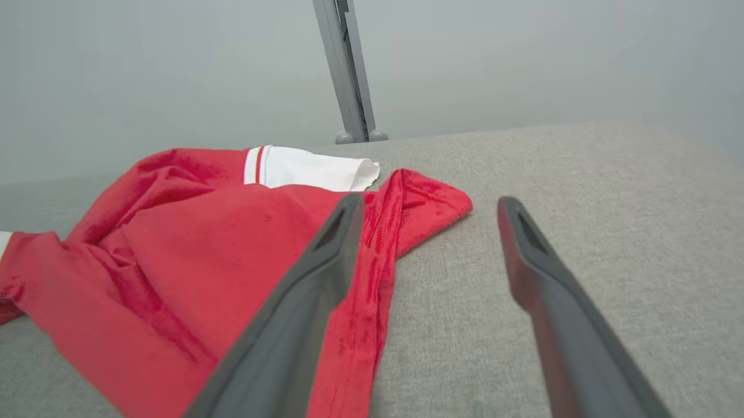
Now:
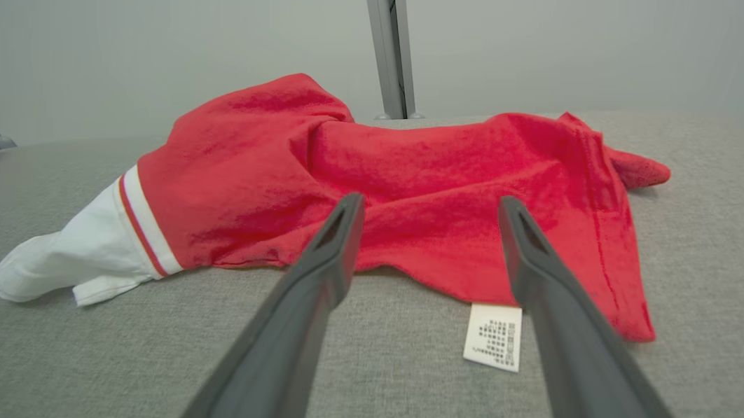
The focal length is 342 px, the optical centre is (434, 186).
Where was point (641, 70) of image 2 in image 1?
[587, 79]
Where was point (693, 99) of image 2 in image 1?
[639, 102]
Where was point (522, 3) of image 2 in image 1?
[468, 23]
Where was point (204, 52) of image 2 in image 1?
[160, 86]
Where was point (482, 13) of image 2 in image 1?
[431, 34]
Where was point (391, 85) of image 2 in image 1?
[350, 107]
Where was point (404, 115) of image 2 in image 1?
[366, 134]
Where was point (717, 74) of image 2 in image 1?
[658, 78]
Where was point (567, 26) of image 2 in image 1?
[514, 42]
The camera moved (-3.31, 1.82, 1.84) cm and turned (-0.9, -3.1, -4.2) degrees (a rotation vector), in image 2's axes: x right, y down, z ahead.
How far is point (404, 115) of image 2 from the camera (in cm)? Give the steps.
Same point in image 1: (366, 134)
Lens distortion: small
Without the rotation = (366, 134) rotated by (0.9, 3.1, 4.2) degrees = (389, 125)
Parallax in x = 389 - 404 = -15 px
Pixels from centre = 389 - 434 = -45 px
Depth = (focal length * move right - pixels from centre * move ahead) / parallax = (342 * (-3.31) - (-45) * 1.84) / (-15) = (-1132.02 - (-82.8)) / (-15) = -1049.22 / (-15) = 69.9 cm
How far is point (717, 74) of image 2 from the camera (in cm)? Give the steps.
Same point in image 1: (658, 78)
Lens distortion: too large to triangulate
Depth by eye ≈ 61.1 cm
